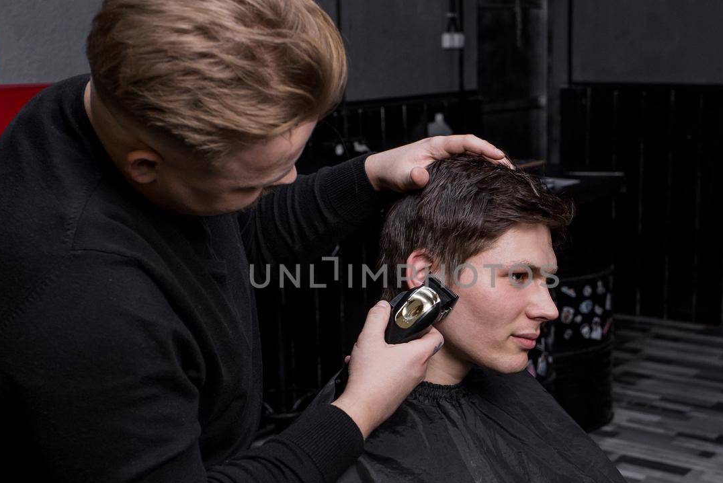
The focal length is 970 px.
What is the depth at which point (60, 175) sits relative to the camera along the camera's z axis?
0.96 m

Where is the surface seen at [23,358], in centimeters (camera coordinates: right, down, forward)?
(-30, 10, 88)

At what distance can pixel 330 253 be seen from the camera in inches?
136

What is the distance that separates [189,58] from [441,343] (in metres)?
0.53

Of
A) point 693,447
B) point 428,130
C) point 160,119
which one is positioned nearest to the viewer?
point 160,119

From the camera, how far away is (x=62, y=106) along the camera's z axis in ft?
3.35

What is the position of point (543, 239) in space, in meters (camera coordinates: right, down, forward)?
(0.29, 0.00, 1.53)

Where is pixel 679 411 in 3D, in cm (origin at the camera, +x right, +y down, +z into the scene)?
(129, 69, 387)

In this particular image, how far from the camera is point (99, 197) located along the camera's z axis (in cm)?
96

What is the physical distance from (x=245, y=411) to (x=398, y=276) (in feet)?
1.54

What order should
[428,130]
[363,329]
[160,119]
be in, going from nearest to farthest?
1. [160,119]
2. [363,329]
3. [428,130]

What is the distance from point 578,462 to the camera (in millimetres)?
1572

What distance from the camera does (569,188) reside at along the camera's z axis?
3295 millimetres

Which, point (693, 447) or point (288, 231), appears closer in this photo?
point (288, 231)

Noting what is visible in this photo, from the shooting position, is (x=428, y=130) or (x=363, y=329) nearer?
(x=363, y=329)

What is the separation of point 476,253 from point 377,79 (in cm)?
297

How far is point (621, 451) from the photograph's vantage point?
137 inches

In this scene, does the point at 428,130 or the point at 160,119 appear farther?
the point at 428,130

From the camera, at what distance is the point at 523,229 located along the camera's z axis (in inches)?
59.5

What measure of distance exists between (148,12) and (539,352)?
8.76ft

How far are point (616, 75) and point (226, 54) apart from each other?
189 inches

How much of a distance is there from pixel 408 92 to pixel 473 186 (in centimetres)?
315

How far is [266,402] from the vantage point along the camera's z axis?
3629 mm
